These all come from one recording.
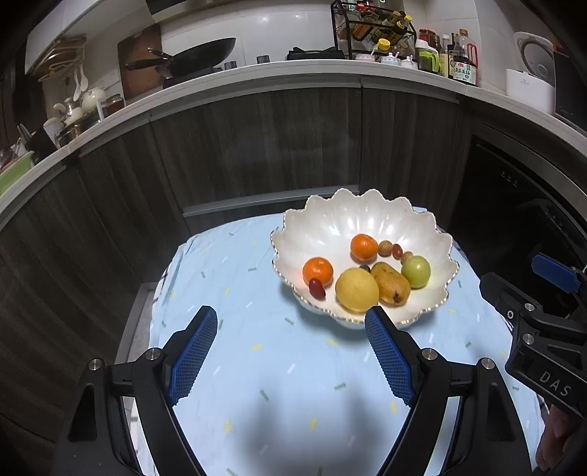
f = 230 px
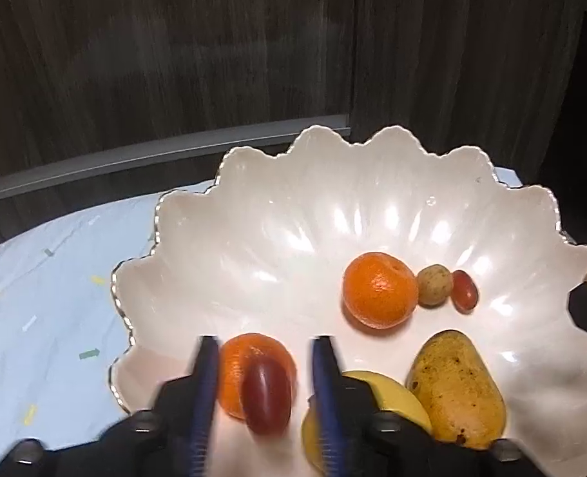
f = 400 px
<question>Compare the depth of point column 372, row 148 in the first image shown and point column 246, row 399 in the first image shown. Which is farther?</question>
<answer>The farther one is point column 372, row 148 in the first image shown.</answer>
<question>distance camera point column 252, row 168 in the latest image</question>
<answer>About 0.272 m from the camera.</answer>
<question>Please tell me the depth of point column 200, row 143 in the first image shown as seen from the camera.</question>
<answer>It's about 0.546 m away.</answer>
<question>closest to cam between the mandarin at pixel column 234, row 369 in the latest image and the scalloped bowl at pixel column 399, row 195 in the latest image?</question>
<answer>I'd say the mandarin.</answer>
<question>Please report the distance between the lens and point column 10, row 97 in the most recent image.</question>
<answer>Maybe 0.401 m.</answer>
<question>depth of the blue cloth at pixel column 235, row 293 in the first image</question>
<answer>Roughly 0.347 m from the viewpoint.</answer>
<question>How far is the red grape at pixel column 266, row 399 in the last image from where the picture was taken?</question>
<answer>About 0.168 m from the camera.</answer>
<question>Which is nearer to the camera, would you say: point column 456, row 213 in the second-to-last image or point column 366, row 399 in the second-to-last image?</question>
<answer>The nearer one is point column 366, row 399 in the second-to-last image.</answer>
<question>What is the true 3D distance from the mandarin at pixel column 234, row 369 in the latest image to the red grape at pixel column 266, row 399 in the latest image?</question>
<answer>Close to 0.024 m.</answer>
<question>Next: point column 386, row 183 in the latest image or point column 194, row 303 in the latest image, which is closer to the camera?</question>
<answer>Going with point column 194, row 303 in the latest image.</answer>
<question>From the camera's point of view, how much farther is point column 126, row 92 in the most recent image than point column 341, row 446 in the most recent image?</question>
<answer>0.379 m farther.</answer>
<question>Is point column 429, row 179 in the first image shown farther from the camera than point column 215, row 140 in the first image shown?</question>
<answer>Yes.</answer>
